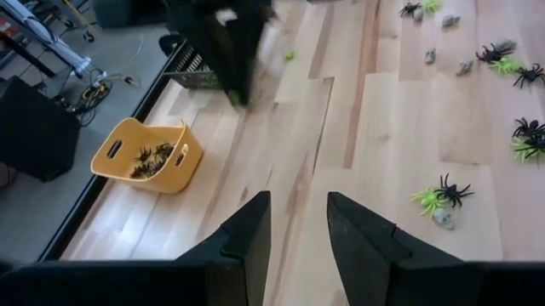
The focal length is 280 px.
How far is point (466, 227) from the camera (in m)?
0.24
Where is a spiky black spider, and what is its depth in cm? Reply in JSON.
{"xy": [490, 55], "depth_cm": 32.5}
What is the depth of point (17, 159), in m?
1.90
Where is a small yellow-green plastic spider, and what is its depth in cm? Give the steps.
Location: (430, 201)
Edge pixels: (421, 192), (435, 209)
Span in pixels = √((435 − 421)² + (209 − 192)²) = 22 px
Actual span ≈ 2.0 cm
Depth = focal length × actual span ÷ span in pixels = 280 × 2.0 ÷ 22 = 25.5 cm
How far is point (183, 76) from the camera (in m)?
0.48
